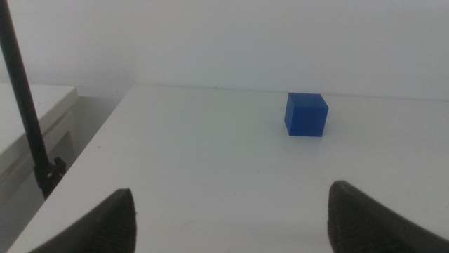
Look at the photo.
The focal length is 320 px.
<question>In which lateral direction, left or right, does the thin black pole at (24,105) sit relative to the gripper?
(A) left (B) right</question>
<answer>A</answer>
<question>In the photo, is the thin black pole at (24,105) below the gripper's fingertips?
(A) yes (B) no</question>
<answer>B</answer>
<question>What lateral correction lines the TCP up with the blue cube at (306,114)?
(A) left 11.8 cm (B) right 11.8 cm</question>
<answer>B</answer>
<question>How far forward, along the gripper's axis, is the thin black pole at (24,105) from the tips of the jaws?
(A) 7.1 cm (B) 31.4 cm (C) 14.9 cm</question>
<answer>B</answer>
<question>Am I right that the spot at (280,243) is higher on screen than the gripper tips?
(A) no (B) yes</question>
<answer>A</answer>
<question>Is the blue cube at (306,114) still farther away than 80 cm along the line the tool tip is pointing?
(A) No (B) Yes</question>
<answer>A</answer>
